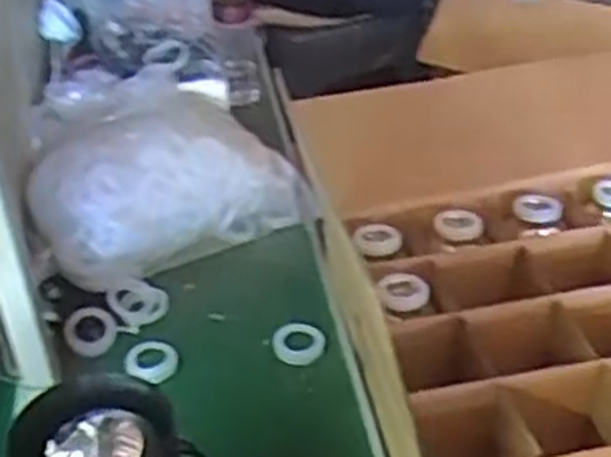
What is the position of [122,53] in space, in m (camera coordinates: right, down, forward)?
(-0.222, -0.212, 1.105)

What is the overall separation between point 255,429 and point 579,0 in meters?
1.277

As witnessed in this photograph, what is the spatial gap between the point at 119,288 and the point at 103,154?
15.0 cm

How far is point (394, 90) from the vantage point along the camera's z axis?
133.5 cm

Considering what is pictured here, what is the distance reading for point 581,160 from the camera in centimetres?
162.6

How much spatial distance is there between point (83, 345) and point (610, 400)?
55.0cm

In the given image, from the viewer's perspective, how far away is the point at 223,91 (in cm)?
112.5

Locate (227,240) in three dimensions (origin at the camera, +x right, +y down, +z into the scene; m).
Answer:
(-0.095, 0.015, 1.117)

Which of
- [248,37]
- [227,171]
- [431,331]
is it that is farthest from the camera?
[248,37]

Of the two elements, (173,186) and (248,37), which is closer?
(173,186)

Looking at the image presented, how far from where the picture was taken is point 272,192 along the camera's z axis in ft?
3.630

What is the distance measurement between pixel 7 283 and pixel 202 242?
0.318m

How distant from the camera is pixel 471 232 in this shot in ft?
3.609

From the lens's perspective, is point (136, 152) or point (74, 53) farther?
point (74, 53)

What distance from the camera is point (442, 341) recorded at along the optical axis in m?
0.968

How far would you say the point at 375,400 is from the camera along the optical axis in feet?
2.983

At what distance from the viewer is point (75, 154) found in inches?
39.85

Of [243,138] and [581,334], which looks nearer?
[581,334]

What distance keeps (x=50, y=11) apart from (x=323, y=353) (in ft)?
1.758

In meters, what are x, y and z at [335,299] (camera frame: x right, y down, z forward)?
(0.033, 0.078, 0.996)

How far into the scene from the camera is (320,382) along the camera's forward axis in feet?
3.222

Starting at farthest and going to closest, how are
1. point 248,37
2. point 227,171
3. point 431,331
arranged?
point 248,37, point 227,171, point 431,331

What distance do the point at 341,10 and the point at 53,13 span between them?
0.623m
